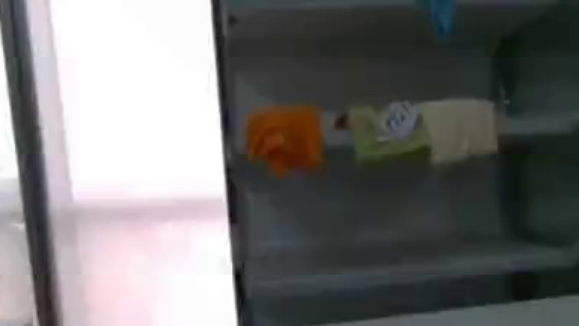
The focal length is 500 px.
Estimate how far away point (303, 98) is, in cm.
159.8
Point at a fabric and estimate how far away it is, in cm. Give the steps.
Position in the image: (388, 130)
Edge pixels: (354, 137), (421, 121)
Span in pixels = sqrt((421 - 354)**2 + (137 - 121)**2) = 69 px
True span ~ 17.8 cm
Depth = focal length * true span / span in pixels = 500 * 17.8 / 69 = 129.0 cm
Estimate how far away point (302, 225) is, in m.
1.598
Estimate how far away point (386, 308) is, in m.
1.641
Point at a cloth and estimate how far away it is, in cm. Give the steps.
Position in the image: (459, 118)
Edge pixels: (455, 99), (466, 158)
Span in pixels = sqrt((466 - 455)**2 + (158 - 99)**2) = 60 px
True span ~ 15.4 cm
Depth = focal length * true span / span in pixels = 500 * 15.4 / 60 = 128.3 cm
